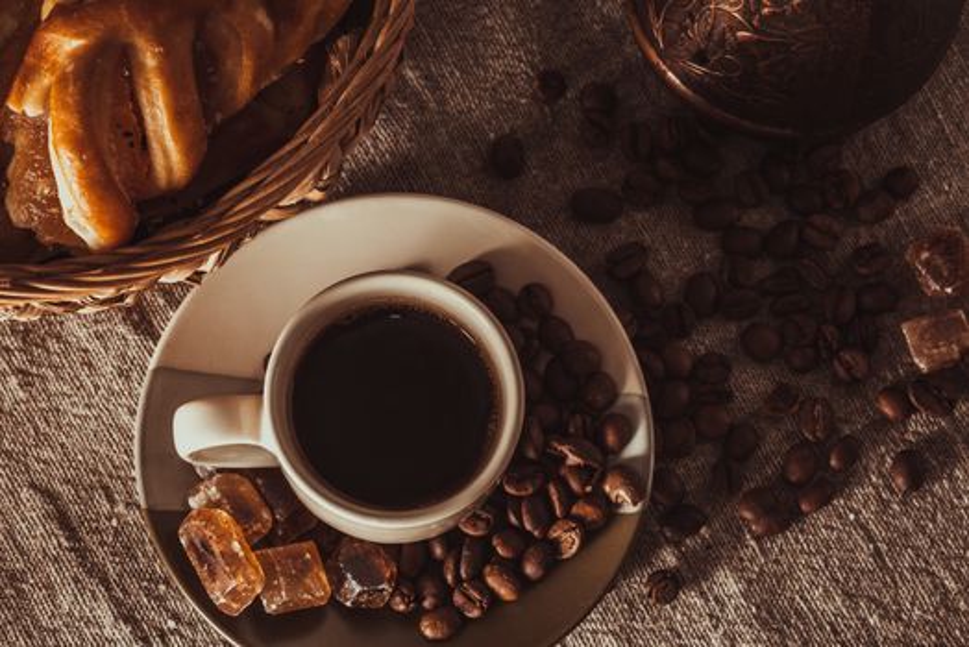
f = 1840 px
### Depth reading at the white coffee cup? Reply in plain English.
The white coffee cup sits 48.4cm from the camera.

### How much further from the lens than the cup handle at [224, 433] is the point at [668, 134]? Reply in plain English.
The camera's distance to the point at [668, 134] is greater than its distance to the cup handle at [224, 433] by 7.3cm.

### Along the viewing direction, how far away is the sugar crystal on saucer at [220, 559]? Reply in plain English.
The z-distance from the camera to the sugar crystal on saucer at [220, 559] is 50.8cm.

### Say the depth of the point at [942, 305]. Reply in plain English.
The depth of the point at [942, 305] is 55.9cm.

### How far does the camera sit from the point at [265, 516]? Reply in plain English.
The distance from the camera to the point at [265, 516] is 52.3cm.

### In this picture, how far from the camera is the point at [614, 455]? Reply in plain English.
The camera is separated from the point at [614, 455] by 51.9cm.

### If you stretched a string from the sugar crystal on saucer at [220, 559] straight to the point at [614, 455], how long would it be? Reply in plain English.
As the crow flies, the sugar crystal on saucer at [220, 559] to the point at [614, 455] is 11.3cm.

